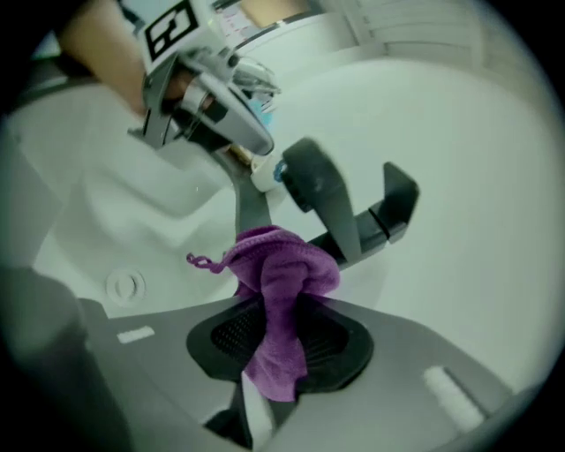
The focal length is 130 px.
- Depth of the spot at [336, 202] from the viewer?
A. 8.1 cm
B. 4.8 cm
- B.
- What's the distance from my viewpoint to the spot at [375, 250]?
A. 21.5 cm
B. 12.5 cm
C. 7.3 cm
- B.
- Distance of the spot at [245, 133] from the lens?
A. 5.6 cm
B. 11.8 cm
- B.
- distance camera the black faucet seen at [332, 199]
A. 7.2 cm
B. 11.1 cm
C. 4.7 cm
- C.
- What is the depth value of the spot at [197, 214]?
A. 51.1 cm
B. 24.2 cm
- B.
